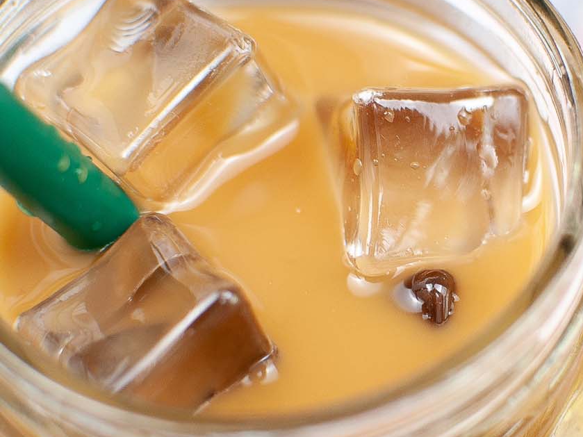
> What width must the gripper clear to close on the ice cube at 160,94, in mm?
Somewhere near 28 millimetres.
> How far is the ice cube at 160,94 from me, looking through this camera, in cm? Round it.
The camera is 22 centimetres from the ice cube at 160,94.
